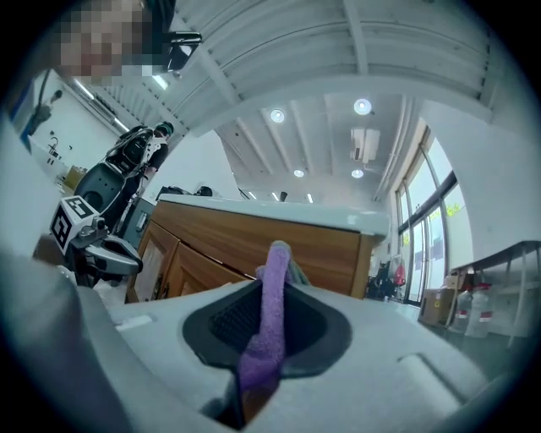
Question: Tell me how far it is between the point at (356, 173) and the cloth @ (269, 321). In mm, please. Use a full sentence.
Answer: A straight line from the point at (356, 173) to the cloth @ (269, 321) would be 6692 mm long.

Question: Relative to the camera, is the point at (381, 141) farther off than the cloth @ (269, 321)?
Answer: Yes.

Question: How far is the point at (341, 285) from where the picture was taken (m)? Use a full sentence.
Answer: Looking through the camera, the point at (341, 285) is about 0.097 m away.

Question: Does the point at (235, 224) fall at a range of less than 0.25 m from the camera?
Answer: Yes.

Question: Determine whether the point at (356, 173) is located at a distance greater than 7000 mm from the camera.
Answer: No.

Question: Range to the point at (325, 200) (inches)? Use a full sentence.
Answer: The estimated depth of the point at (325, 200) from the camera is 271.4 in.

